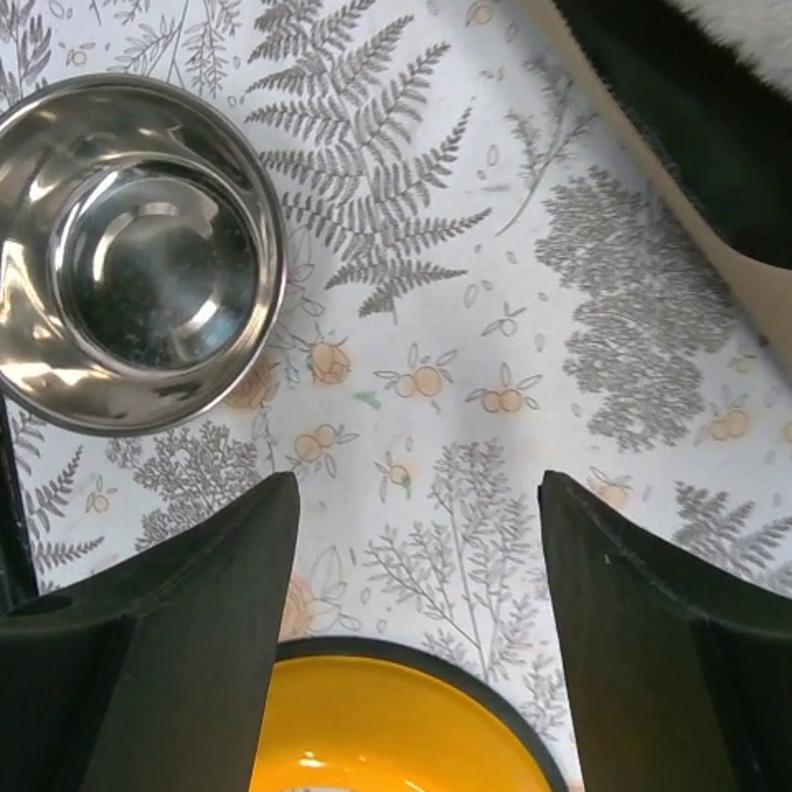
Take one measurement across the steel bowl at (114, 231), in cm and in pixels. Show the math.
Actual span ~ 13.7 cm
Edge pixels: (114, 75), (114, 434)
Apparent span = 434 - 75 = 359 px
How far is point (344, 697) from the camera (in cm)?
27.2
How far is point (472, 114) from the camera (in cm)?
27.4
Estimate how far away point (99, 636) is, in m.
0.06
